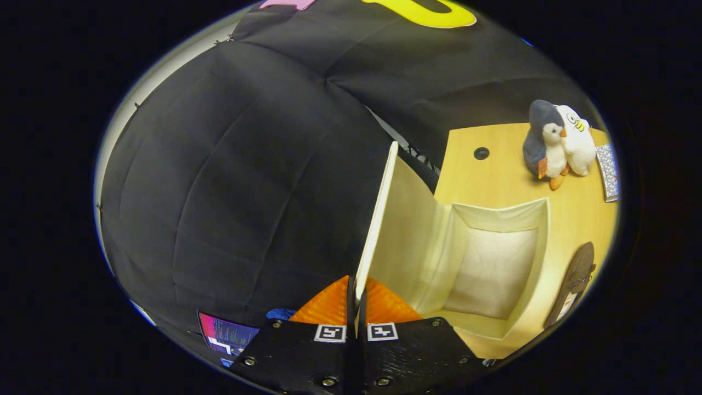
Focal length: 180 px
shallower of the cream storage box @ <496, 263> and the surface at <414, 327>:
surface at <414, 327>
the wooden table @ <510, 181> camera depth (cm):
35.5
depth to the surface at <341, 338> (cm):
5.8
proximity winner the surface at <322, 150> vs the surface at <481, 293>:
surface at <481, 293>
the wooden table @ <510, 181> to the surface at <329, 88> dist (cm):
78.7
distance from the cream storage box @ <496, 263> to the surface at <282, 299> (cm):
83.6
